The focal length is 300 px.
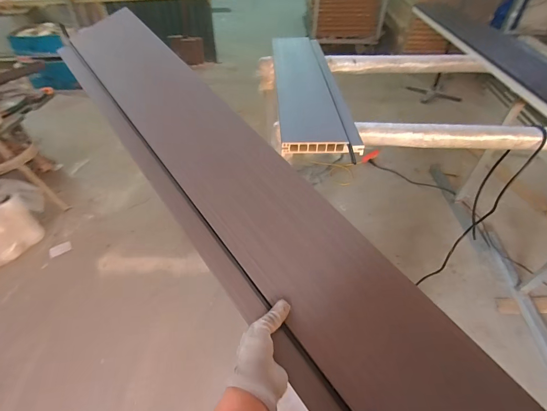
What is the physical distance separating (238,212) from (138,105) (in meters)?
0.35

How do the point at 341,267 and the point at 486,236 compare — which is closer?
the point at 341,267

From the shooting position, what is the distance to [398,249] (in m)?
1.71

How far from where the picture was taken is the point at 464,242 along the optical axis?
5.248 ft

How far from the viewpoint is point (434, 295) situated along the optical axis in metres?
1.61

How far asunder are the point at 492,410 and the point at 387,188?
157.9 centimetres

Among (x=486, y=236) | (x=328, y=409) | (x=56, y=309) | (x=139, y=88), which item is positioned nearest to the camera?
(x=328, y=409)

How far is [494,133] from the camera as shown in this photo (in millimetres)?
873

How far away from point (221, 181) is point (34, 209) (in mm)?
1683

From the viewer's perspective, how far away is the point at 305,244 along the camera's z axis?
18.64 inches

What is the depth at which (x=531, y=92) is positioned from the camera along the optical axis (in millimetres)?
1033

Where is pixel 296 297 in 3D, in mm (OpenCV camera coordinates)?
(33, 134, 439)

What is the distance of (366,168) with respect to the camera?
84.98 inches

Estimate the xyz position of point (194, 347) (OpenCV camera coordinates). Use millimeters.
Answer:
(-355, 636, 1346)

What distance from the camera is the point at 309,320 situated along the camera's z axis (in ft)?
1.39

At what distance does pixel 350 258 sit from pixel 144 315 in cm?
130.5

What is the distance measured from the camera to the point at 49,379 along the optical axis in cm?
124.7

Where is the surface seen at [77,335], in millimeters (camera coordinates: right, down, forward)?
(-895, 594, 1375)

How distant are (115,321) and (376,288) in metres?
1.40

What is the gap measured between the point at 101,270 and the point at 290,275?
1.50 meters

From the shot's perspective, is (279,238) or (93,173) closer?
(279,238)

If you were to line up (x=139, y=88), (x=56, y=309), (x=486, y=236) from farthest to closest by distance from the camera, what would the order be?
(x=486, y=236) → (x=56, y=309) → (x=139, y=88)

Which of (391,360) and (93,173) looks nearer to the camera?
(391,360)
